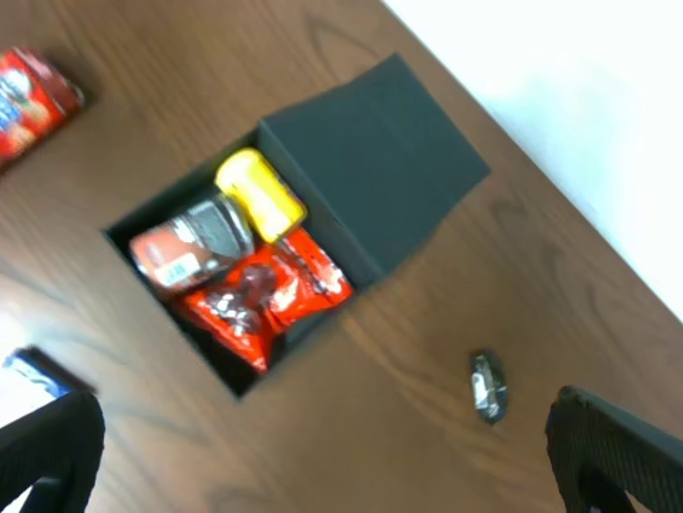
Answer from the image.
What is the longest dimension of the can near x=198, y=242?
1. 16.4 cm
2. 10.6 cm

2

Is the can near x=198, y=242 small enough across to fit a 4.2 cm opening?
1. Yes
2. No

2

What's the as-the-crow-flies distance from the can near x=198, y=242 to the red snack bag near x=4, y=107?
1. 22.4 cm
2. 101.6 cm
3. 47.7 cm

1

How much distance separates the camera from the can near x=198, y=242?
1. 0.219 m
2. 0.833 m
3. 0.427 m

3

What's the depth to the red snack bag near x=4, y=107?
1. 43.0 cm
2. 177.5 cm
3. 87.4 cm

1

